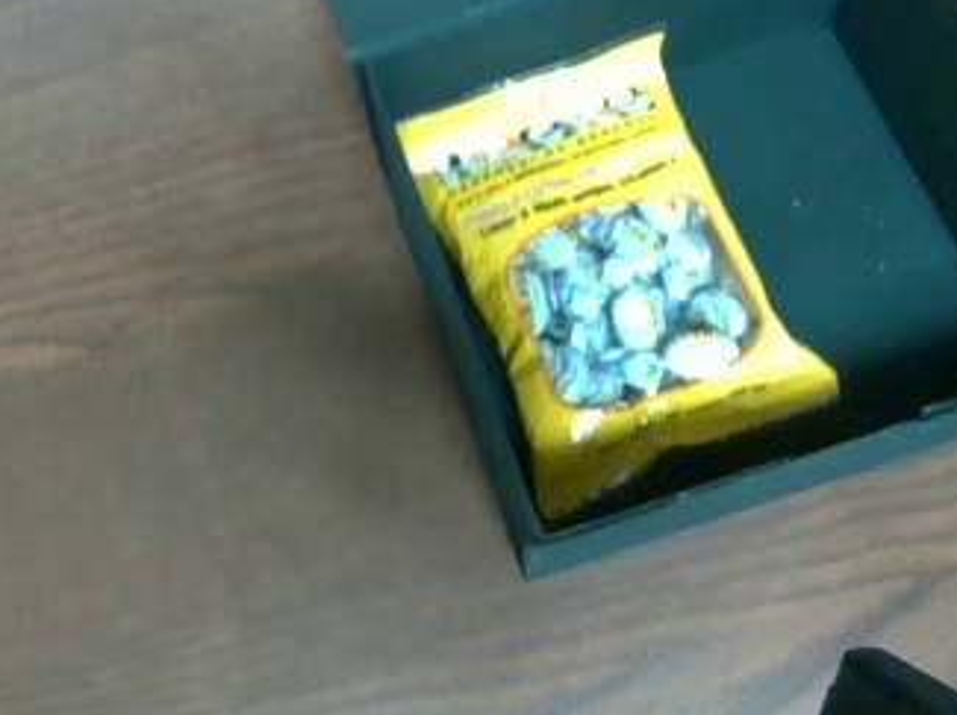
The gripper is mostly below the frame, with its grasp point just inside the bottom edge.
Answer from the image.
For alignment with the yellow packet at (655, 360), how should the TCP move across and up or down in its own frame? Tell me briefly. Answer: Move the gripper 0.099 meters right and 0.075 meters down.
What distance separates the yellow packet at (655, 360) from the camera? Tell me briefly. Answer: About 0.336 meters from the camera.
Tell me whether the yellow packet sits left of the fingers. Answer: No
